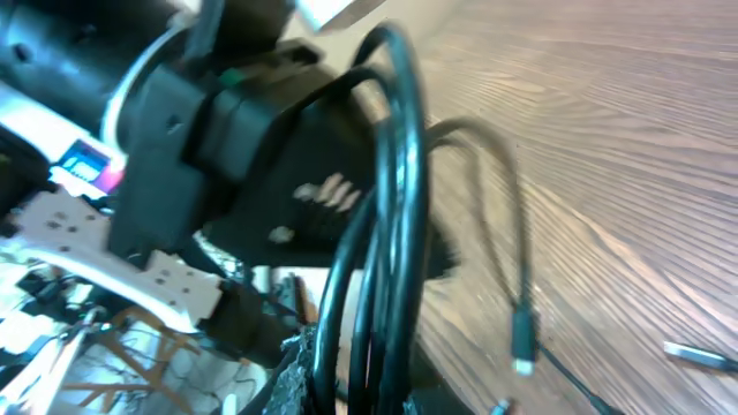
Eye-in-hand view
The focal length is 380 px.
Which way is the plug located at (525, 334) from the fingertips, left or right, and how far? No need to be exact.
=> 144 mm right
how far till the fingertips are even with the plug located at (525, 334)
No need to be exact.
=> 189 mm
